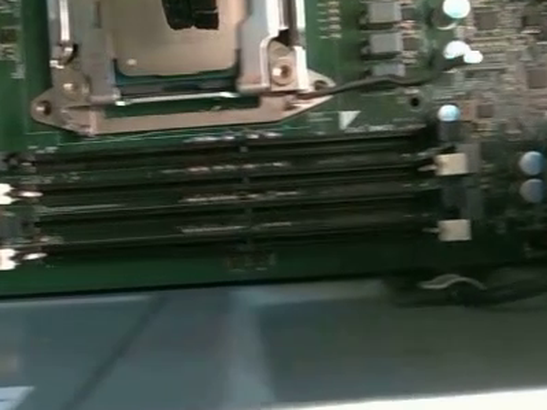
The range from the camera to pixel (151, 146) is 7.1 inches.
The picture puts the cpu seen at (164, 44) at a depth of 6.9 inches.
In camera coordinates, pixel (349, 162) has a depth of 7.3 inches.
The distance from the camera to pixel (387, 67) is 7.2 inches.
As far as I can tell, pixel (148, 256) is 7.1 inches from the camera.
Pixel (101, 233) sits 7.0 inches from the camera.
